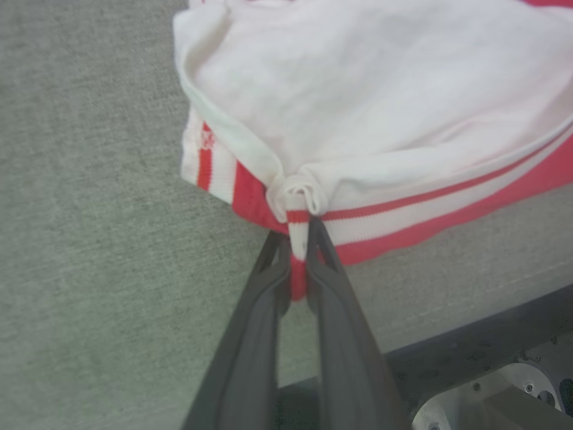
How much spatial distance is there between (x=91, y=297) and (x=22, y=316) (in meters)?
0.024

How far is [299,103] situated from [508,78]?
0.267ft

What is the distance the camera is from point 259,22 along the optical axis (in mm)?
92

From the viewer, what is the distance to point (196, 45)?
9.0 cm

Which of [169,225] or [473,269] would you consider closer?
[169,225]

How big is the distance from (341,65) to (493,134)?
6.4 centimetres

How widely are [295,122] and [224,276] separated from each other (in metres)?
0.057

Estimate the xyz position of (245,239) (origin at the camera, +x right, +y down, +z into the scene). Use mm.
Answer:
(-14, 8, 101)

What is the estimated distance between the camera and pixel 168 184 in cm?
9.9

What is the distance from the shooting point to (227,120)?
9.1 cm

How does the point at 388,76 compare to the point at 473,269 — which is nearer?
the point at 388,76

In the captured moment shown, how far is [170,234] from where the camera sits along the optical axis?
0.328 ft

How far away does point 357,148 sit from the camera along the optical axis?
101 millimetres

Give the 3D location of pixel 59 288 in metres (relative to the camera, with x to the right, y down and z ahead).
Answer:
(-0.074, 0.024, 0.101)

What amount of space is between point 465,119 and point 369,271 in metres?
0.068

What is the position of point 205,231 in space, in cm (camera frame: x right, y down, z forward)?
(-2.7, 0.5, 10.0)

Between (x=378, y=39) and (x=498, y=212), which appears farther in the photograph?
(x=498, y=212)

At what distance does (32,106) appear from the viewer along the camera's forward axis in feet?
0.317

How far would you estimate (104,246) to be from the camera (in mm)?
100

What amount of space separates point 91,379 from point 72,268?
39 mm

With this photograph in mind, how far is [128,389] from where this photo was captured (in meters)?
0.105
